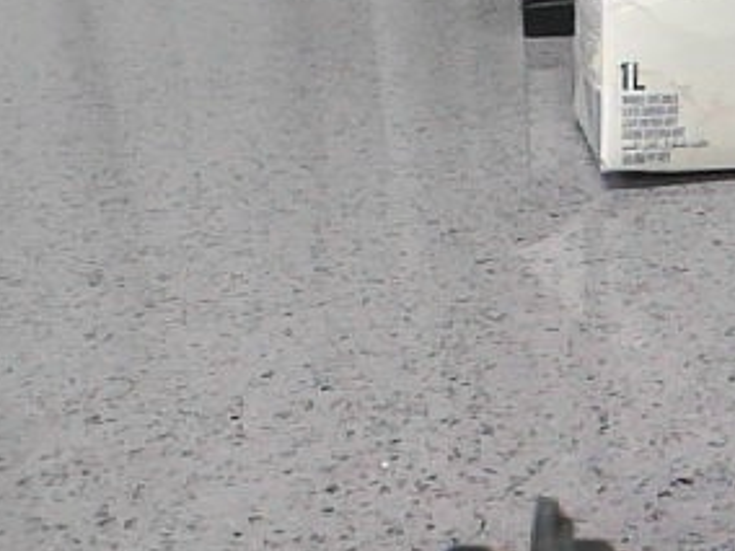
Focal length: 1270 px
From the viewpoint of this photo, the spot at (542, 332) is 32 centimeters away.
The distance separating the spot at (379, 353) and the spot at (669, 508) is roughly 10 centimeters.
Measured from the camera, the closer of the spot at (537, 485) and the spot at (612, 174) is the spot at (537, 485).
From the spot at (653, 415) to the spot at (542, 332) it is 5 centimeters.
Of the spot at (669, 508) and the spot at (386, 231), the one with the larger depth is the spot at (386, 231).
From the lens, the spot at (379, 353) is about 31 centimeters away.
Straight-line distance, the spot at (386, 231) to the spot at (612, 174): 8 centimeters.
